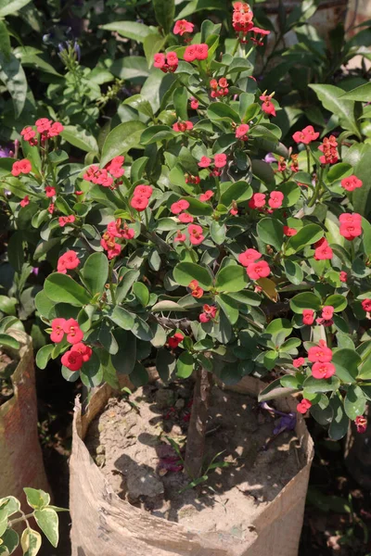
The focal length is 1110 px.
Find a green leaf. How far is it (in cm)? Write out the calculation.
Location: (338, 106)
Edges: (319, 84), (360, 138)
Apparent size = sqrt((360 - 319)^2 + (138 - 84)^2) = 68 px
Actual size: about 7.5 cm
Distance from the camera = focal length * actual size / apparent size = 1110 * 7.5 / 68 = 122.4 cm
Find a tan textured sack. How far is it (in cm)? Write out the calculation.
Location: (160, 534)
Edges: (70, 502), (303, 510)
Apparent size = sqrt((303 - 70)^2 + (510 - 502)^2) = 233 px
Actual size: about 23.1 cm
Distance from the camera = focal length * actual size / apparent size = 1110 * 23.1 / 233 = 110.0 cm
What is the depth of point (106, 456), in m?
1.20
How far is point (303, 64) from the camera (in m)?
1.35
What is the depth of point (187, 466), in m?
1.17
